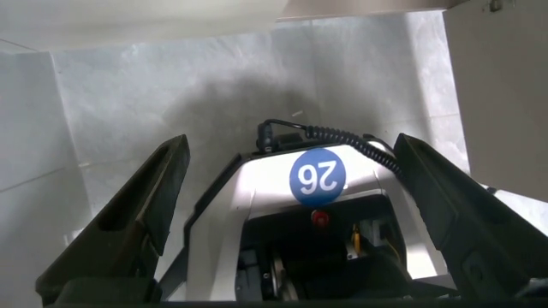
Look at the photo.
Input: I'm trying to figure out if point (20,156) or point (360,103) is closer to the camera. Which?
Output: point (20,156)
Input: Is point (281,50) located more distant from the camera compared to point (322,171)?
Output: yes
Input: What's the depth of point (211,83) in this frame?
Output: ~60.8 cm
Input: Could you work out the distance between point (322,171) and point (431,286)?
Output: ~21.1 cm
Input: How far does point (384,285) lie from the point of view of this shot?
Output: ~34.1 cm
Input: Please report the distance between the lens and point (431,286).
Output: ~31.9 cm
